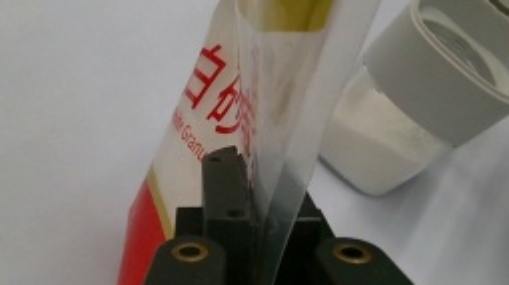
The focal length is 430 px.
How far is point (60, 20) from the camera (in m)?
0.264
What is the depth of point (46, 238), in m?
0.200
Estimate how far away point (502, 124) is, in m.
0.368
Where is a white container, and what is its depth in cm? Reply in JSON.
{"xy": [450, 72], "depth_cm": 19.6}
